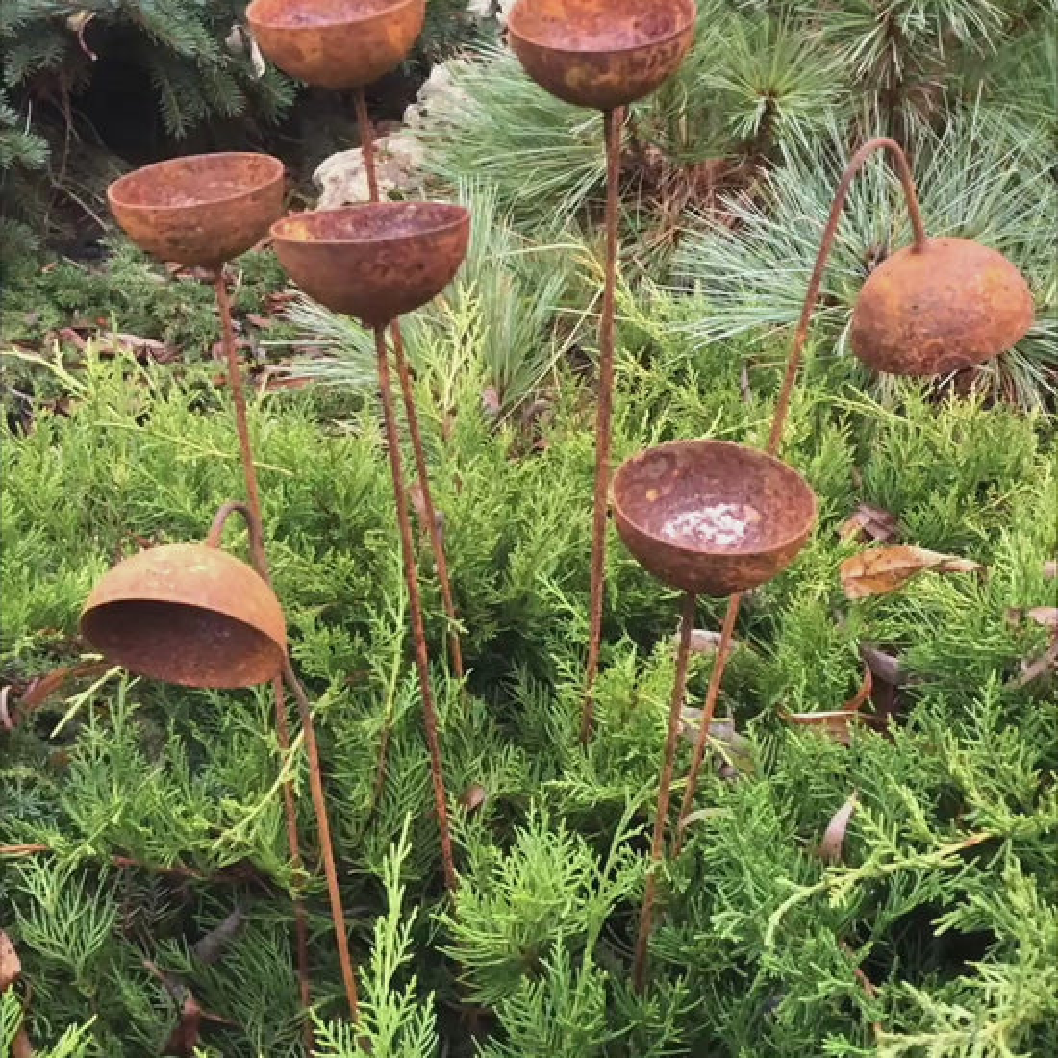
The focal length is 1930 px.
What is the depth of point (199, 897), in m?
1.260
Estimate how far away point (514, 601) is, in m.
1.319
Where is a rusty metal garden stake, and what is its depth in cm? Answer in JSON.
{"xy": [224, 231], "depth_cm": 97.7}
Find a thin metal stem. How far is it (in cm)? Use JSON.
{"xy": [277, 681], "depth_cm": 106.5}
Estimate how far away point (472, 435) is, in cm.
147.1
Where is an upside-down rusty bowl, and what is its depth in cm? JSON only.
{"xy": [187, 618], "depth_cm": 92.1}
